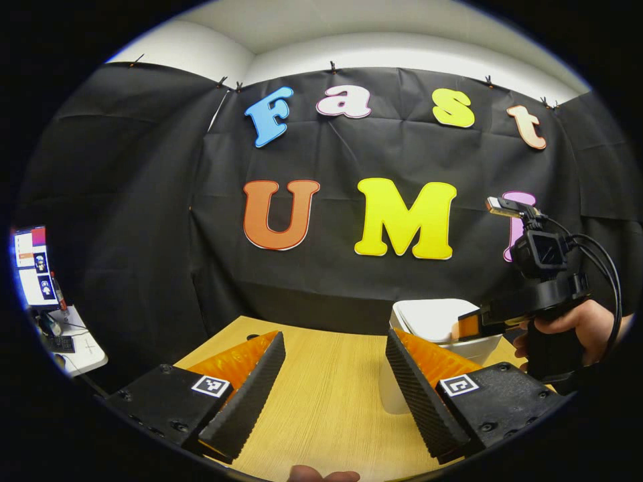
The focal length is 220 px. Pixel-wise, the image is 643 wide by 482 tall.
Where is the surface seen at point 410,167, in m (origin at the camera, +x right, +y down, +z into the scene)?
(0.282, -0.274, 0.608)

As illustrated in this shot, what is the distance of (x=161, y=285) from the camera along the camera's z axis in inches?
25.48

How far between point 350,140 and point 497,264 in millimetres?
700

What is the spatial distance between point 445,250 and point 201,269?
940 millimetres

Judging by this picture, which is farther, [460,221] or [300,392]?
[460,221]

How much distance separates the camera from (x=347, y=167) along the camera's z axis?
65.3 cm

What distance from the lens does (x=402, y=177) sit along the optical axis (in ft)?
2.02

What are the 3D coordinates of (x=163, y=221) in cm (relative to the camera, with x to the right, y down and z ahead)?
(-60.6, -8.9, 65.4)

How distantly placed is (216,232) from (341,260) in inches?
19.76

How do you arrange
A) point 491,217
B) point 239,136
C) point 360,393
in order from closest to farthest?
point 360,393 < point 491,217 < point 239,136

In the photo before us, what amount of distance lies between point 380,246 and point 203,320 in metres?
0.88

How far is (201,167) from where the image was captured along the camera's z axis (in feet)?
2.48

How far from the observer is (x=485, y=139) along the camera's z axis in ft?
1.75

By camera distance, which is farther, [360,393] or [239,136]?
[239,136]

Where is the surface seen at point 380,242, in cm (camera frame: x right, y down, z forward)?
(18.5, 0.5, 65.2)

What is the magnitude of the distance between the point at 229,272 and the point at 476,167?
1.01 m

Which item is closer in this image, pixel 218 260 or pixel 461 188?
pixel 461 188

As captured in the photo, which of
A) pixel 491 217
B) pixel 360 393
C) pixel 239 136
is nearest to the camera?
pixel 360 393

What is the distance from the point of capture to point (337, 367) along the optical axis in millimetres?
470

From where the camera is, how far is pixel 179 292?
0.74 m

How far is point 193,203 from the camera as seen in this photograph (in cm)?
77.7

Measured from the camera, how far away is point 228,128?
0.73 m

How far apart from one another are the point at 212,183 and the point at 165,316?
0.64 meters
